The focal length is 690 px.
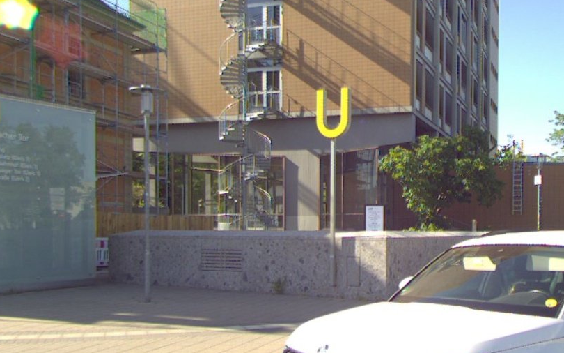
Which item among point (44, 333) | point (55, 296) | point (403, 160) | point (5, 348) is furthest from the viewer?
point (403, 160)

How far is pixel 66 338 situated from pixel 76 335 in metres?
0.15

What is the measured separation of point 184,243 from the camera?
56.7 ft

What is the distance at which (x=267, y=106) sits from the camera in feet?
127

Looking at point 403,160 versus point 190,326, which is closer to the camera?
point 190,326

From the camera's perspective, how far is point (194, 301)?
13.8 meters

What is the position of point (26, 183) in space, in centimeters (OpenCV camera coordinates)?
(-566, 18, 1617)

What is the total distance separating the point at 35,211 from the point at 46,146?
4.91 ft

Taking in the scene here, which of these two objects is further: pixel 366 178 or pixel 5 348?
pixel 366 178

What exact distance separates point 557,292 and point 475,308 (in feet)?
1.70

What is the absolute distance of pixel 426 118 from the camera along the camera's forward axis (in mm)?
40172

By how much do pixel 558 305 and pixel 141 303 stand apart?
1078 cm

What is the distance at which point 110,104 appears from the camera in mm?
33301

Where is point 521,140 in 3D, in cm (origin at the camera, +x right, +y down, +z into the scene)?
(1237, -181, 3492)

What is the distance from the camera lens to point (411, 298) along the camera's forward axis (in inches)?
195

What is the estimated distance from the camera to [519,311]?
407 centimetres

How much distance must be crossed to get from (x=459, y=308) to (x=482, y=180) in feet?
102

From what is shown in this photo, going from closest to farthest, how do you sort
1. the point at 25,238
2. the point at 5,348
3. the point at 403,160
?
the point at 5,348
the point at 25,238
the point at 403,160

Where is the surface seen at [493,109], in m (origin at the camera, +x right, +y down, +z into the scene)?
(22.16, -6.74, 71.43)

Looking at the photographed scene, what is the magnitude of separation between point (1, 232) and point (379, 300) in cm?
1233

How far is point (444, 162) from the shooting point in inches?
1386

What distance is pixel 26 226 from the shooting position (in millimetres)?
16092
